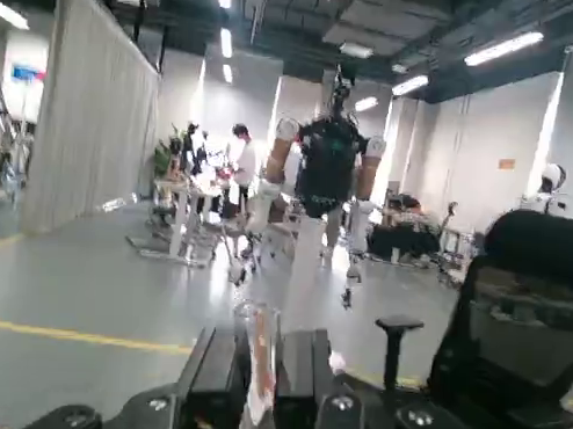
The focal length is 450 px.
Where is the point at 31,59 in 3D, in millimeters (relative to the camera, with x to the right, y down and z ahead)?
(-3762, -2291, 6620)

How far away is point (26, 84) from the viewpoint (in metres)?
6.647

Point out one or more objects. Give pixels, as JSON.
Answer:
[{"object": "test tube", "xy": [258, 328]}]

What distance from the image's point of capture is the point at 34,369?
6.917 ft

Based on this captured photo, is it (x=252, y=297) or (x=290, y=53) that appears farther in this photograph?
(x=290, y=53)

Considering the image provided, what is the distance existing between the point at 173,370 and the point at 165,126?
5.440 m

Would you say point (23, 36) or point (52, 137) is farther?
point (23, 36)

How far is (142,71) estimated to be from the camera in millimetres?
6998

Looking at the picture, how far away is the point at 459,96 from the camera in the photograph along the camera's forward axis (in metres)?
7.277

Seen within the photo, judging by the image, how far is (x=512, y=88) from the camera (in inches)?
256.38

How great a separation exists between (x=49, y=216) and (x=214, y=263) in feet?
5.969

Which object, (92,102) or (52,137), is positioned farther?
(92,102)

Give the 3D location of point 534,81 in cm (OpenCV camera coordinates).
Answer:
(348.9, -187.4, 620.9)

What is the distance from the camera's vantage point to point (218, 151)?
6.691m

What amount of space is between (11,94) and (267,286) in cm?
521.1

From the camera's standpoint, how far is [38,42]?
260.22 inches

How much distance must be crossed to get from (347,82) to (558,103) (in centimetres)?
506.9

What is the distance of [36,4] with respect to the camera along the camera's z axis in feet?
21.826
